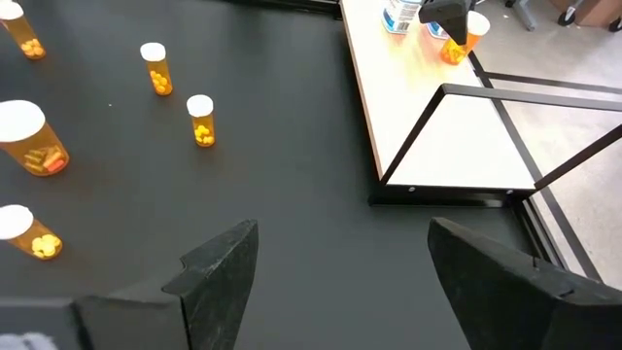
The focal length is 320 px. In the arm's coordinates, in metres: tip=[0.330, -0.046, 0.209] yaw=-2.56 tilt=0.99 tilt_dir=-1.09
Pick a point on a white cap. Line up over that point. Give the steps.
White cap: at (22, 118)
Where the gripper would land: (284, 334)
Offset right in the image ≈ -0.257 m
Offset up in the image ≈ 0.158 m
Image right, in the arm's axes = (cos(yaw), sin(yaw)) = (cos(-2.56), sin(-2.56)) = (-0.836, -0.549)
Image up, in the arm's axes = (-sin(yaw), cos(yaw)) = (0.549, -0.836)
Move = offset right × image right + offset up × image up = -0.257 × (-0.836, -0.549) + 0.158 × (0.549, -0.836) = (0.302, 0.009) m
New position = tip + move = (0.330, -0.046) + (0.302, 0.009) = (0.632, -0.037) m
Length of the move = √(0.302² + 0.009²) = 0.302 m
Lined up already (within 0.02 m)? 0.302 ≥ 0.02, so no
